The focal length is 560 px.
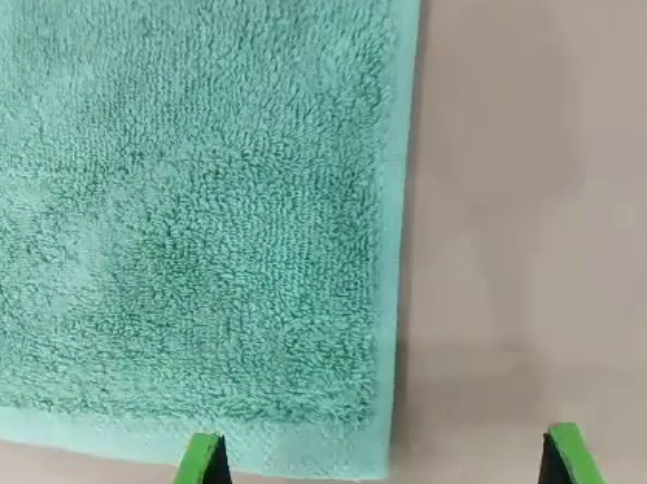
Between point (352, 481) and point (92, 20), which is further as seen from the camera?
point (352, 481)

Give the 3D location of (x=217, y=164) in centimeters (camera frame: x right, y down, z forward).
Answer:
(-2.9, -2.1, 15.0)

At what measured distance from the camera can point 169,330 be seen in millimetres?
164

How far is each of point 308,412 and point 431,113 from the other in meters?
0.09

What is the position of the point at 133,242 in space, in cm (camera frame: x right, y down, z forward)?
(-5.5, -0.1, 15.8)

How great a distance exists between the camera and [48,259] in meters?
0.16

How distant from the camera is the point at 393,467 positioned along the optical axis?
0.549ft

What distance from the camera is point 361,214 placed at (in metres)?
0.15

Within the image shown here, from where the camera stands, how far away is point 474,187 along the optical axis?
5.70 inches

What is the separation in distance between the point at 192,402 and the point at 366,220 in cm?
7.9

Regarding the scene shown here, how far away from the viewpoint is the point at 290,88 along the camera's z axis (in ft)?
0.47

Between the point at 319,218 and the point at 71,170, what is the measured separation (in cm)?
7.6

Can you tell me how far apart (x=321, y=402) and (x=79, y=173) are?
99 mm

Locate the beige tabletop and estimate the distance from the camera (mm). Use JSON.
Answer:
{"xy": [636, 215], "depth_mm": 141}

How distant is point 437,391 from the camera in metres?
0.16

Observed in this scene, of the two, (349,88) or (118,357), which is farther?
(118,357)

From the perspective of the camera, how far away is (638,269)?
0.472ft
